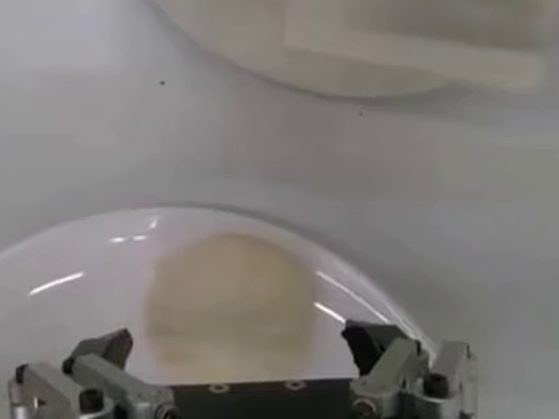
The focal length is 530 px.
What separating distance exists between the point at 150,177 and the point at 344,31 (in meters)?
0.148

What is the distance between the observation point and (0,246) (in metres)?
0.255

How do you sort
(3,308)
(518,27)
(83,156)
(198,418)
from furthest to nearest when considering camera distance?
(83,156)
(3,308)
(518,27)
(198,418)

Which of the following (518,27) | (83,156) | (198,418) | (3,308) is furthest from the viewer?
(83,156)

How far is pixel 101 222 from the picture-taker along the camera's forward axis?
246 mm

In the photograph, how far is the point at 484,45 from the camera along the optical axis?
0.169 metres

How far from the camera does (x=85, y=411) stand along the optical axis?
13.6 cm

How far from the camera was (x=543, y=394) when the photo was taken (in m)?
0.292

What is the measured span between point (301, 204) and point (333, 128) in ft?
0.154

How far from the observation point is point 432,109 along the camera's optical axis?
0.308 meters

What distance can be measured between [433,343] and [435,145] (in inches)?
4.19

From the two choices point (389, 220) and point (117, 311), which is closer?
point (117, 311)

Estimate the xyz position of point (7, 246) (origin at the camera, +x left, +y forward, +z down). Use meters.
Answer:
(0.140, 0.255, 0.019)

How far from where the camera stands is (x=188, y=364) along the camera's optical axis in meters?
0.259

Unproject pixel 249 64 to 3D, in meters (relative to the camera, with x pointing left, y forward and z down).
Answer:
(0.016, 0.273, -0.075)

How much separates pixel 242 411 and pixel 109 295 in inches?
5.04

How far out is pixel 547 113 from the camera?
0.319 metres

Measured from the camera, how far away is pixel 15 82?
27.0cm

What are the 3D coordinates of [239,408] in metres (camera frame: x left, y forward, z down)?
(0.012, 0.150, 0.057)

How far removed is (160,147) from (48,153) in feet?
0.194

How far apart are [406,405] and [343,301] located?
11.5 centimetres

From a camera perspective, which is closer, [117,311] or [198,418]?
[198,418]
